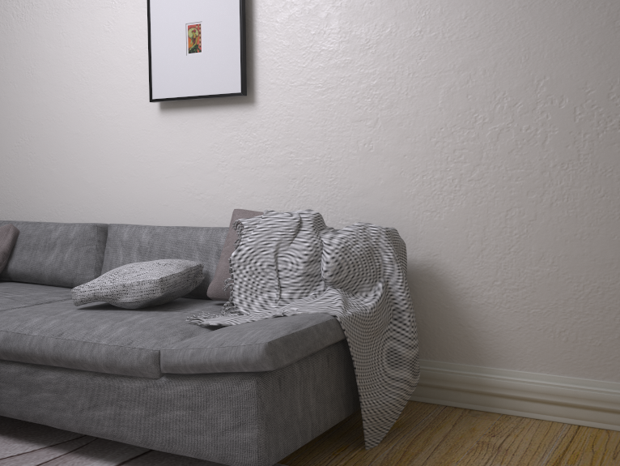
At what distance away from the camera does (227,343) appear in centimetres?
216

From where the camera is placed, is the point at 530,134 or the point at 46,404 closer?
the point at 46,404

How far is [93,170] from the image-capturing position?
3.96 meters

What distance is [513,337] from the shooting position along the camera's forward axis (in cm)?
284

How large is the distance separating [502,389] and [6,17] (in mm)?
3428

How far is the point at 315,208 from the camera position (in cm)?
327

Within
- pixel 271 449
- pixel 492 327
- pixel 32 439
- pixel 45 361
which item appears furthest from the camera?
pixel 492 327

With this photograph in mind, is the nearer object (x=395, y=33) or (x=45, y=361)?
(x=45, y=361)

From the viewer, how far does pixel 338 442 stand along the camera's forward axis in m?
2.62

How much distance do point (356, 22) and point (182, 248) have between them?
1256mm

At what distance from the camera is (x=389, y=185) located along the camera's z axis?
307 centimetres

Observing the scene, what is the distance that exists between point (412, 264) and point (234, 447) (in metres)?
1.23

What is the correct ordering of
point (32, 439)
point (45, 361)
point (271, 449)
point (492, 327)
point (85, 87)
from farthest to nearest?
point (85, 87) → point (492, 327) → point (32, 439) → point (45, 361) → point (271, 449)

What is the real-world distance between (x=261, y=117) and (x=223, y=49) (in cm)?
37

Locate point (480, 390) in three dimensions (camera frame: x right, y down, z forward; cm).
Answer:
(69, 64, 290)

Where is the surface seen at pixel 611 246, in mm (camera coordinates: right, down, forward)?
(1124, 51, 2631)

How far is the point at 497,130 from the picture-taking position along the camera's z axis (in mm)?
2816

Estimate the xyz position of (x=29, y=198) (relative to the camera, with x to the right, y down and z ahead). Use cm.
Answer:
(-163, -20, 423)

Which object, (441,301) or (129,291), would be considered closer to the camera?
(129,291)

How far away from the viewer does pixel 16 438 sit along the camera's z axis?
2.70 m

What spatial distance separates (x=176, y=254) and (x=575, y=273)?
5.56 feet

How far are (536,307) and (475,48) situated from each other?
3.47 feet

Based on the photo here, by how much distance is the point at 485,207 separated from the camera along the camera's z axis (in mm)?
2863
